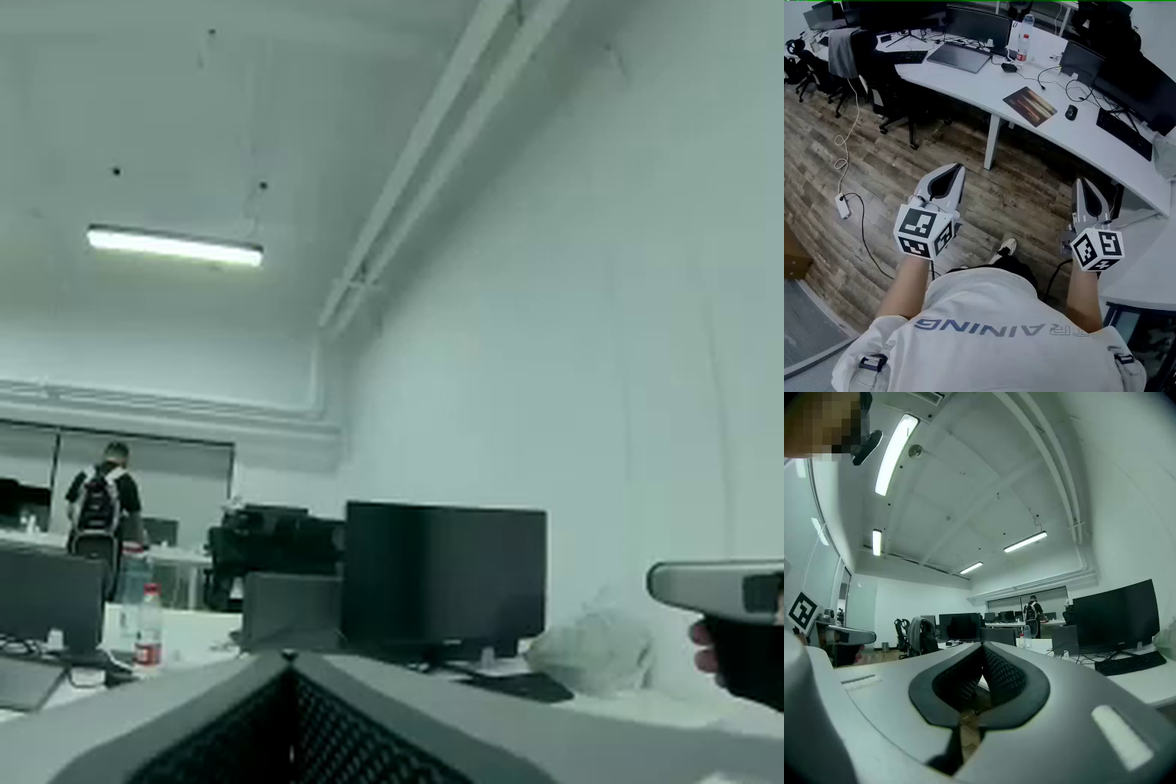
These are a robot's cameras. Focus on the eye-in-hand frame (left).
Question: Not the pixel distance, the real one: how far is the backpack near 103,492 from point 492,582?
[A] 1.36 m [B] 2.57 m
Answer: [B]

Question: How long would a straight line from point 464,148 to point 453,94 be?
[A] 0.15 m [B] 0.30 m [C] 0.08 m [D] 0.58 m
Answer: [B]

Question: How far away does point 558,558 sit from the point where this was shot?
[A] 1.54 m [B] 0.64 m [C] 0.99 m
Answer: [A]

Question: Using depth, how far is point 240,428 from point 558,558?
[A] 0.69 m [B] 1.47 m [C] 3.12 m
Answer: [C]

Question: Estimate the true distance between point 34,509 and point 79,157.
[A] 1.81 m [B] 3.10 m
Answer: [B]

Question: Estimate the camera's range to the backpack near 103,492.
[A] 5.32 m [B] 2.53 m [C] 11.17 m
Answer: [B]

Question: From the camera's point of view, which is nearer: point 492,582 or point 79,157?
[A] point 79,157 [B] point 492,582
Answer: [B]

Question: Is point 240,428 or is point 464,148 the farther one from the camera?
[A] point 240,428 [B] point 464,148
Answer: [A]

